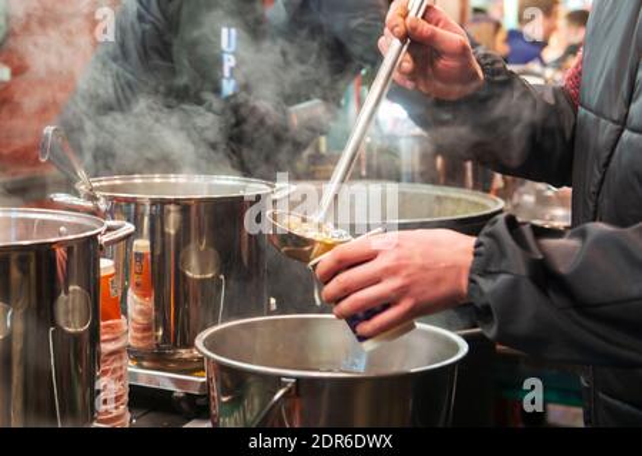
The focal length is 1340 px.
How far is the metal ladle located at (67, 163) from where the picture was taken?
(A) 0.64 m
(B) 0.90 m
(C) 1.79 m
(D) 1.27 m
C
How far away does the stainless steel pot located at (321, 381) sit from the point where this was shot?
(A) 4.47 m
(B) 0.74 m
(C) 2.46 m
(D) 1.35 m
D
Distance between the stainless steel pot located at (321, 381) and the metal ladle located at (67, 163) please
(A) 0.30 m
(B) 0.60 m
B
